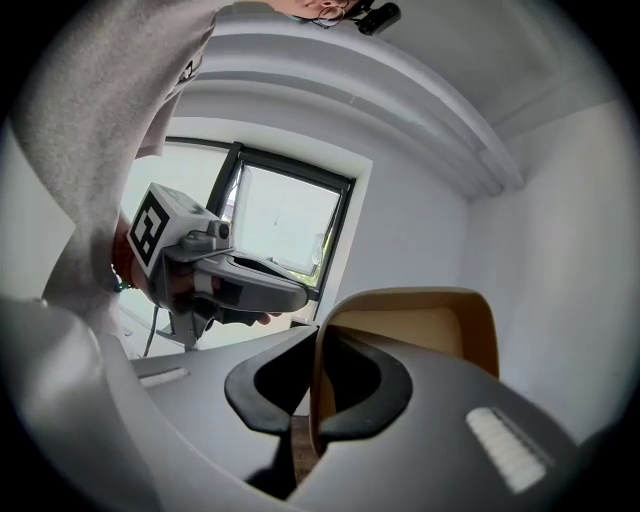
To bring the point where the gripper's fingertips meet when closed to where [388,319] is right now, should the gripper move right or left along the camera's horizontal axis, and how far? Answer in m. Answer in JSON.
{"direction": "right", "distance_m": 0.064}

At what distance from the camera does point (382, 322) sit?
11.4 centimetres

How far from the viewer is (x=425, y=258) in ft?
2.840

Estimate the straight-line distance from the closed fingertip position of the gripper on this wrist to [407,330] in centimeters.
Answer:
8.7

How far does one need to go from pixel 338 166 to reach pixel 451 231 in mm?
938

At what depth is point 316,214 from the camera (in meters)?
1.176

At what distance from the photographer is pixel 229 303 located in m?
0.110

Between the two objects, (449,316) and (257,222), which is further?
(257,222)

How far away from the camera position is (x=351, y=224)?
856 mm

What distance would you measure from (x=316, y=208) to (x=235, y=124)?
31.40 inches

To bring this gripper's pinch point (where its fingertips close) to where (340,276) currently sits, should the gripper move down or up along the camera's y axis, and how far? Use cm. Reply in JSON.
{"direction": "down", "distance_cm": 7.2}

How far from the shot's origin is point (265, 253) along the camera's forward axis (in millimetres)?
1256

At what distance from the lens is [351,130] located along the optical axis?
715 mm

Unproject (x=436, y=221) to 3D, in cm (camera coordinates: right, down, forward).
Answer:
(78.2, -21.4, 86.2)

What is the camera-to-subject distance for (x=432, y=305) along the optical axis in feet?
0.379

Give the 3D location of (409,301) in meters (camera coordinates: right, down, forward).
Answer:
(0.073, 0.040, 0.110)

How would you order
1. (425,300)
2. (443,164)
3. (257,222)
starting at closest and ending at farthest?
(425,300)
(443,164)
(257,222)

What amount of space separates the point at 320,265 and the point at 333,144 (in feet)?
2.530

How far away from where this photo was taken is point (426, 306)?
0.382ft

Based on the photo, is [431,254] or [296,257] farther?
[296,257]

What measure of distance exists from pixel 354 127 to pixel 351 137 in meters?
0.082

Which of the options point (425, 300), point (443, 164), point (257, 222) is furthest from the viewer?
point (257, 222)

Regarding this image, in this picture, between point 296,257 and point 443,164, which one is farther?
point 296,257

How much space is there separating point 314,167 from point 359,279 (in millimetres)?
793

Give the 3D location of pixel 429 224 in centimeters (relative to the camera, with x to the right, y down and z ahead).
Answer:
(71.0, -18.7, 85.2)

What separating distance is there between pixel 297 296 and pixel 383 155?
960 millimetres

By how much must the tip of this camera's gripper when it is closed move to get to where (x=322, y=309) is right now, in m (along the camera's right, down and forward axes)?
(0.018, 0.311, 0.829)
